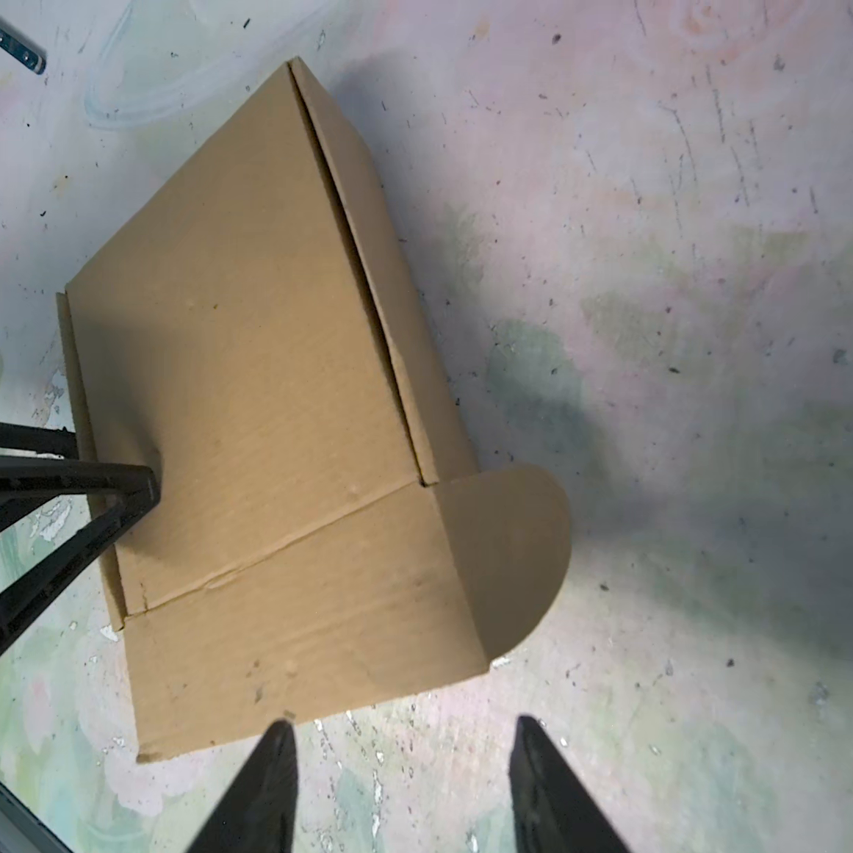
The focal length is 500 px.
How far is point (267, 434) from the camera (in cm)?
17.1
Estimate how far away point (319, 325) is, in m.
0.164
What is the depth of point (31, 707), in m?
0.316
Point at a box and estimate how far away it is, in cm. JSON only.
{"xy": [333, 571], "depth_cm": 15.3}
